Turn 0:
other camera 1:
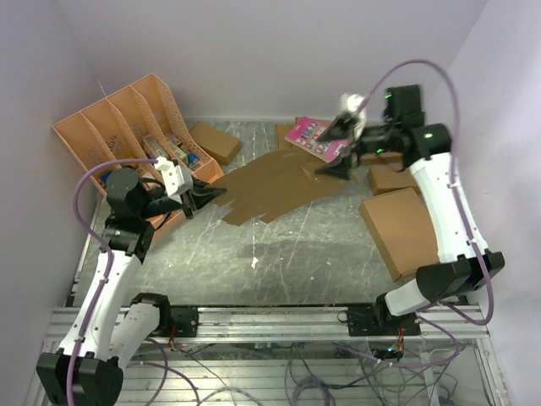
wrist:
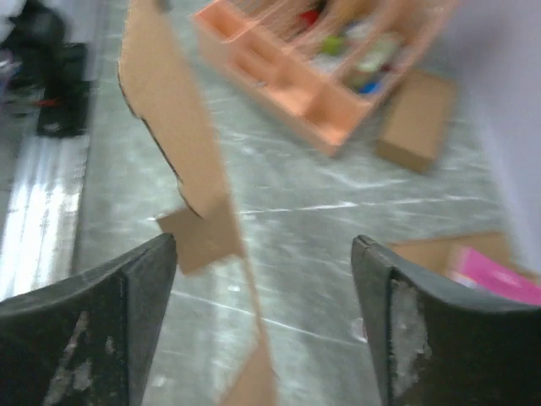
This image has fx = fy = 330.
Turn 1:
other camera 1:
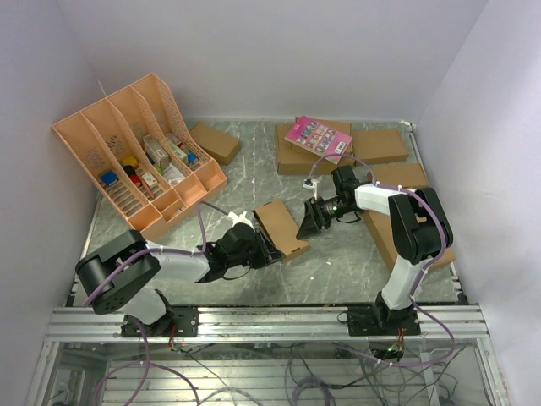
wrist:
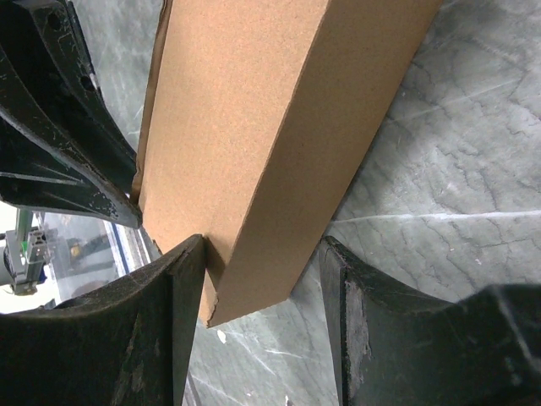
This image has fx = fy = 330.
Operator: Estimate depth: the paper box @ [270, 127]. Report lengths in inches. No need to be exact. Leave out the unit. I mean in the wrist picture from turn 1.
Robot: 4
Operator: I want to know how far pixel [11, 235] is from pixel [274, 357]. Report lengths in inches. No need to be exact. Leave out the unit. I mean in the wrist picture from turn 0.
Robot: 17
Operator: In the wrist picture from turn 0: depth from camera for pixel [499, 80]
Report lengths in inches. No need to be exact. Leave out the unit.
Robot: 24
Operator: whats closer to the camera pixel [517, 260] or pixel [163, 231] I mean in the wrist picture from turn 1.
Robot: pixel [517, 260]
